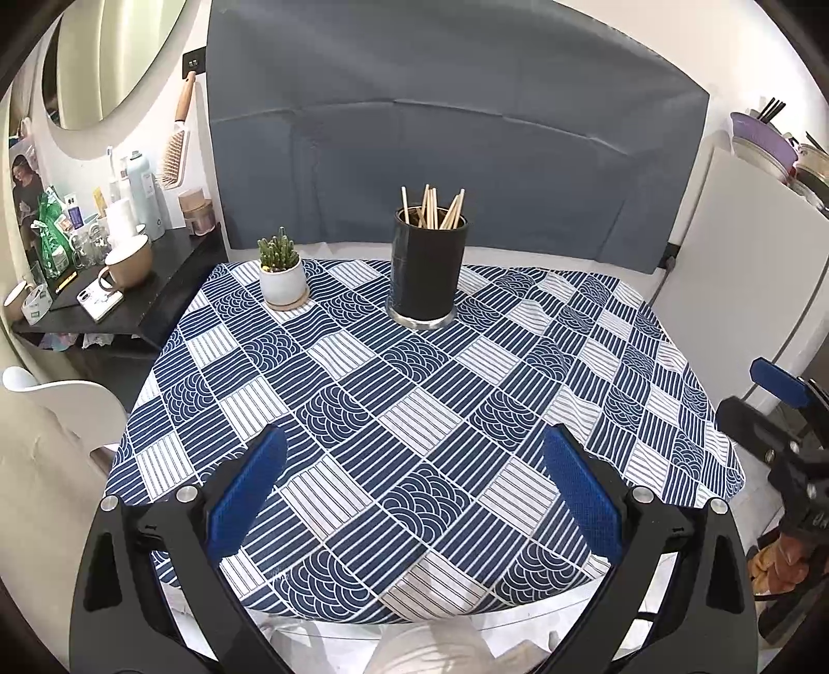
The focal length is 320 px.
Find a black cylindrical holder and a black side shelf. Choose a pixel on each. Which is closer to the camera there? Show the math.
Black cylindrical holder: at (426, 269), depth ~ 43.7 cm
Black side shelf: at (145, 306), depth ~ 38.7 cm
Depths: 38.7 < 43.7
Answer: black side shelf
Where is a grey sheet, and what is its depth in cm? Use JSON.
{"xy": [456, 145], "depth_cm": 53.7}
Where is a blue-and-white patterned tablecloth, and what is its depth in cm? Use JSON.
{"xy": [415, 394], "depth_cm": 40.4}
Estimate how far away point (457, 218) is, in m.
0.45
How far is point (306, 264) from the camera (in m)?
0.60
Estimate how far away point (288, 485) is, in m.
0.30
